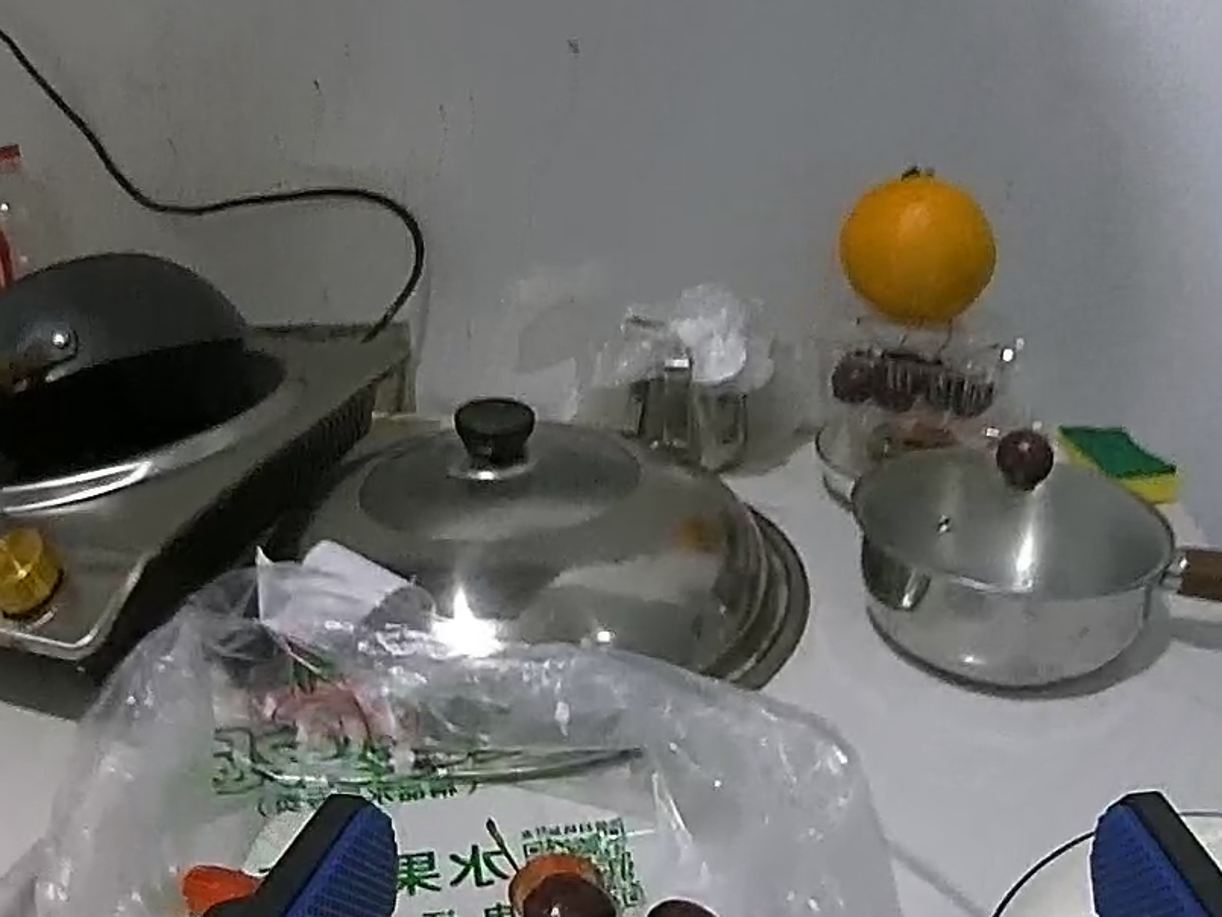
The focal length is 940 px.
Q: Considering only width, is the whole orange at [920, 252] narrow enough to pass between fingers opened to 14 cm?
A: Yes.
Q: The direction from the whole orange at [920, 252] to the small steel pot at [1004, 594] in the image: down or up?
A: Down.
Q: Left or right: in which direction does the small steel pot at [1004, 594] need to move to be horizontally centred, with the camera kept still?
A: Left.
